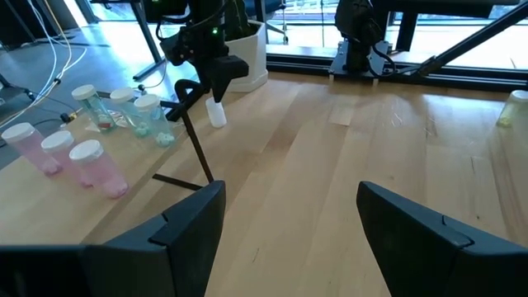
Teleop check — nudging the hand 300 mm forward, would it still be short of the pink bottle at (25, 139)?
no
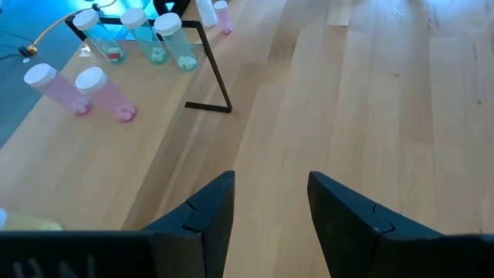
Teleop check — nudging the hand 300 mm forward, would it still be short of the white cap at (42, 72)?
no
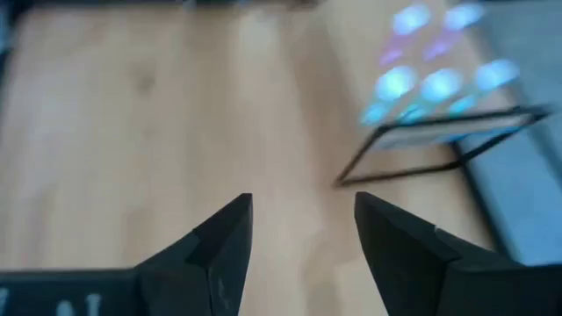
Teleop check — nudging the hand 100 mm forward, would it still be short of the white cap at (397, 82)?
yes
